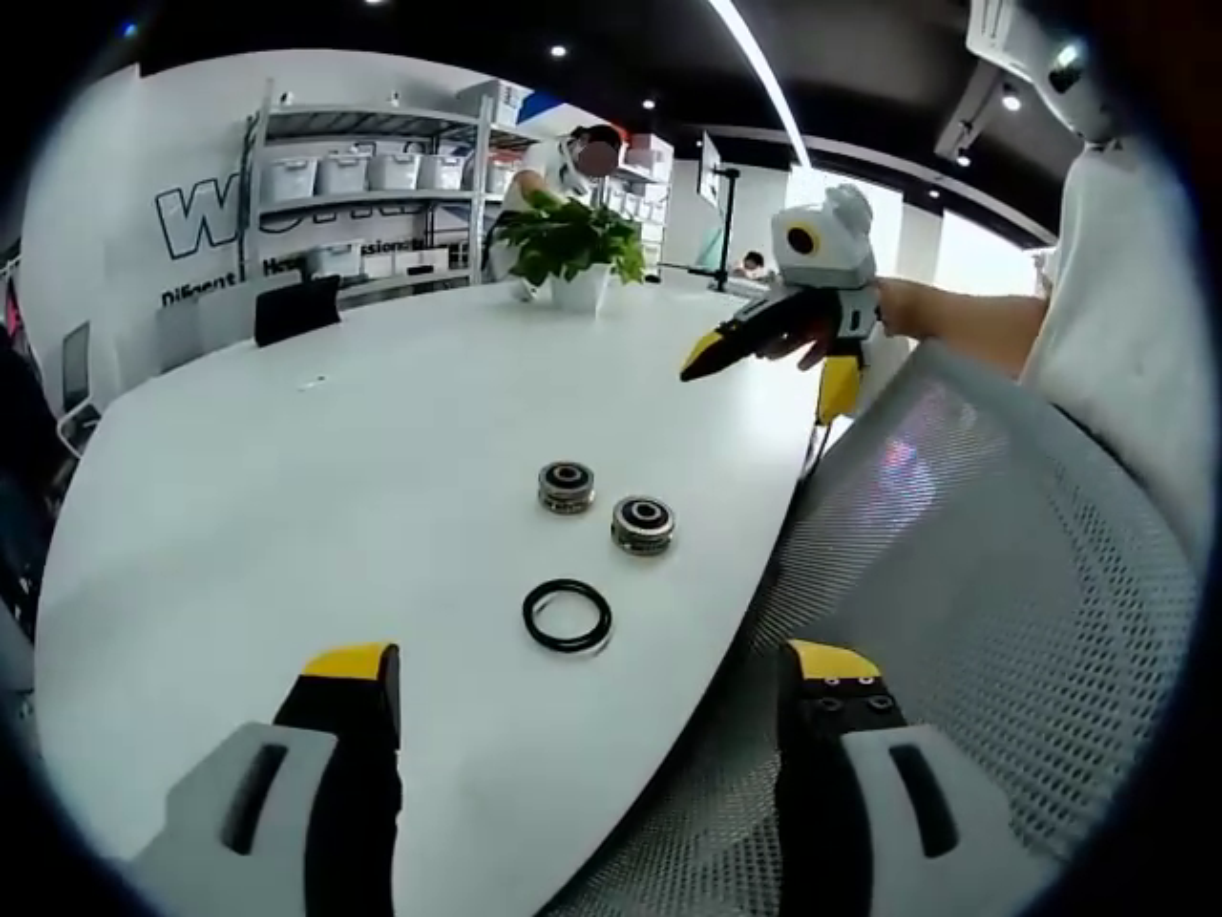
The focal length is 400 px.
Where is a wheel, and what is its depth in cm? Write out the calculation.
Position in the image: (644, 526)
Edge pixels: (611, 527), (674, 527)
Size in pixels = 674 − 611 = 63 px
True size ≈ 4.1 cm
Distance from the camera = focal length × true size ÷ size in pixels = 400 × 4.1 ÷ 63 = 26.0 cm
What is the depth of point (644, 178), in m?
3.848
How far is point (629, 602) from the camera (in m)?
0.221
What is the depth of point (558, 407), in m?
0.439
